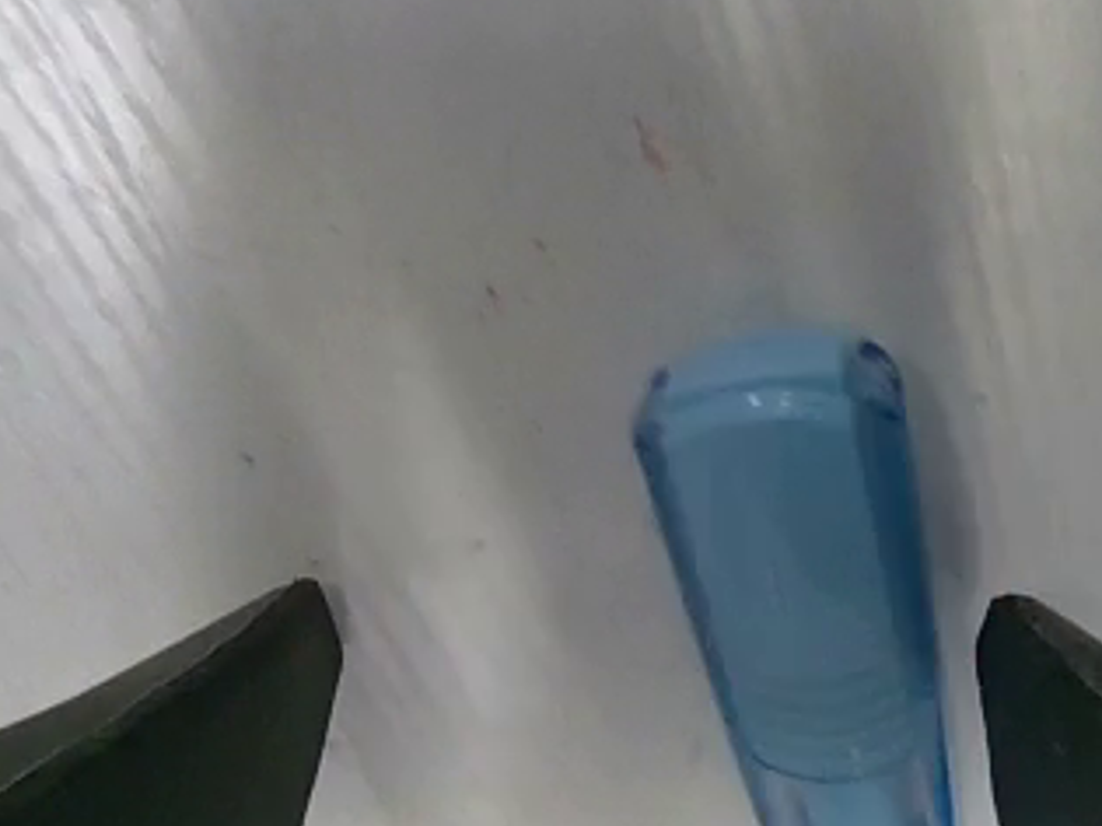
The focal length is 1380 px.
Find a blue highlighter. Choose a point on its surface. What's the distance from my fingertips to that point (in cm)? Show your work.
Where the fingertips would meet: pixel (652, 621), depth ≈ 14.9 cm
Blue highlighter: pixel (774, 446), depth ≈ 13.5 cm
Forward = object depth - fingertip depth = 13.5 - 14.9 = -1.4 cm
Right of the fingertips ≈ 1.3 cm
Down from the fingertips ≈ -1.9 cm
Total distance = sqrt(forward^2 + right^2 + down^2) = sqrt((-1.4)^2 + 1.3^2 + (-1.9)^2) = 2.7 cm
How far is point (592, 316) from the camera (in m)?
0.14
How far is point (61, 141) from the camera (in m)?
0.13
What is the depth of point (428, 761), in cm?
16.1
